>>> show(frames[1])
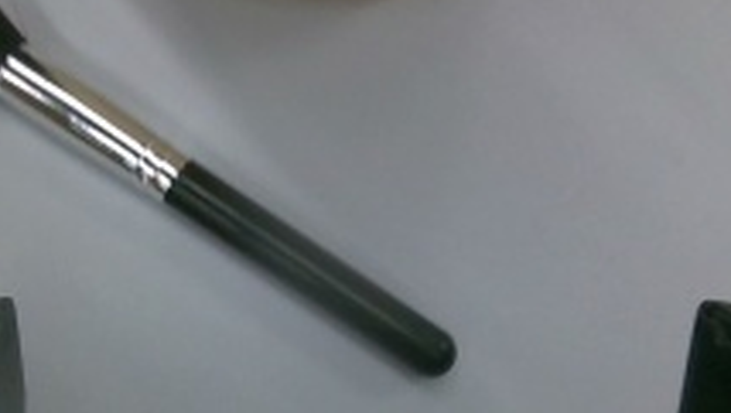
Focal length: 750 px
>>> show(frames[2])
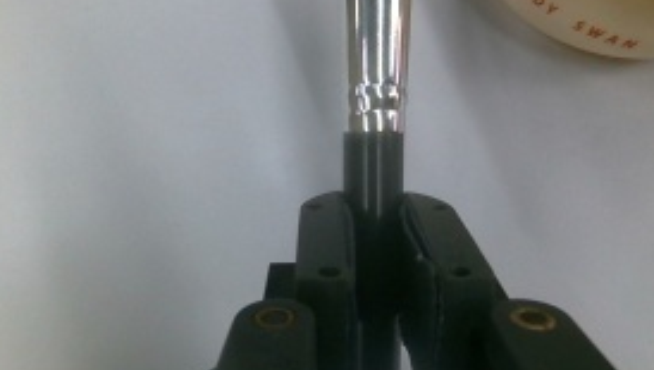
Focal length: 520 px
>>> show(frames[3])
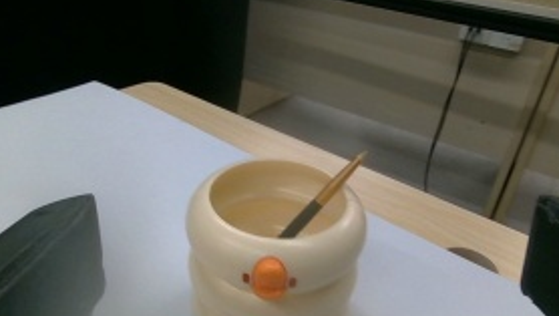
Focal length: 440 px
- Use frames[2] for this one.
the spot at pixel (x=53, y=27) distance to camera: 6.4 inches
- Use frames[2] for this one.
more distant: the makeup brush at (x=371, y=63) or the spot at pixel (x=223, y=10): the spot at pixel (x=223, y=10)
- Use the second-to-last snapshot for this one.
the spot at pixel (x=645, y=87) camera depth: 6.3 inches
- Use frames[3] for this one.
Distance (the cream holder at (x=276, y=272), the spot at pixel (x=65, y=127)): 15.9 inches
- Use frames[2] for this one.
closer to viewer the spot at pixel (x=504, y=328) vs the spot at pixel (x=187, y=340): the spot at pixel (x=504, y=328)
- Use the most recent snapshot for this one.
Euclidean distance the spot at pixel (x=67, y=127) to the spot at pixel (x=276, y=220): 13.3 inches
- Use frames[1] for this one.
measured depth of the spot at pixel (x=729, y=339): 3.5 inches
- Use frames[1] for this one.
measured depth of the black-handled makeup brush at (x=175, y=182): 6.4 inches
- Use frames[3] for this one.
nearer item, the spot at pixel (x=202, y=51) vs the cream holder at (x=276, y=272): the cream holder at (x=276, y=272)
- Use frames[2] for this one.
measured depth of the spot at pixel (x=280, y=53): 6.3 inches
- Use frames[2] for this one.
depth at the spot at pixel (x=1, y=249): 5.9 inches
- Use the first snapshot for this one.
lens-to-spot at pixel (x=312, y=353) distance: 6.8 inches
